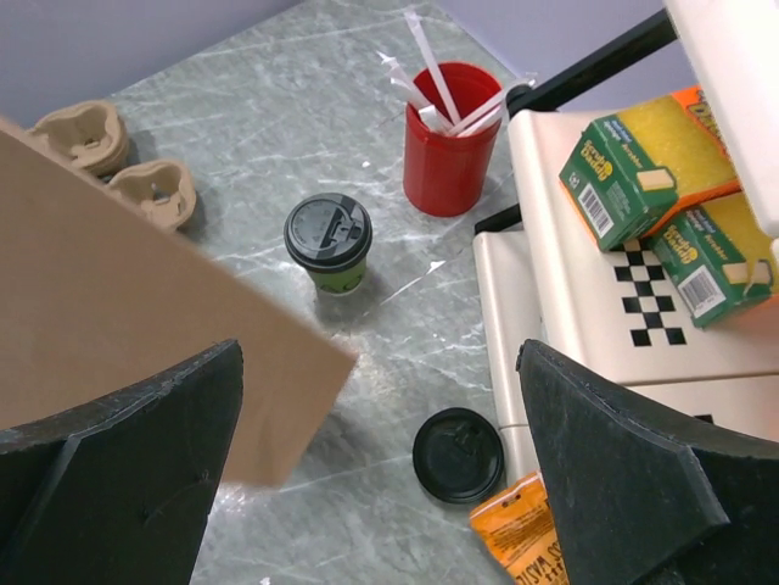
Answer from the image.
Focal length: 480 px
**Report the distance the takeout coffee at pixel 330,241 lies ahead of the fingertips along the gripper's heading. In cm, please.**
Approximately 26.2 cm.

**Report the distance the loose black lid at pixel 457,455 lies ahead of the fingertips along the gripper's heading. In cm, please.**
Approximately 10.5 cm.

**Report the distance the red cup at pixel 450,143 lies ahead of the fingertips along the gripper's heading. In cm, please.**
Approximately 35.2 cm.

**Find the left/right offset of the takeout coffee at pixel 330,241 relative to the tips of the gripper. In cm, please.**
Roughly 6.5 cm left for the takeout coffee at pixel 330,241.

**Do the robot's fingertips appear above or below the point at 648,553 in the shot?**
In the shot, the robot's fingertips are above the point at 648,553.

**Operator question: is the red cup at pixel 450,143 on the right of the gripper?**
yes

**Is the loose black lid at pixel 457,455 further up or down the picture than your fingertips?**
The loose black lid at pixel 457,455 is further down in the picture.

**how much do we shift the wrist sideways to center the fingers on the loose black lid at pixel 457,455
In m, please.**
Something like 0.065 m right.

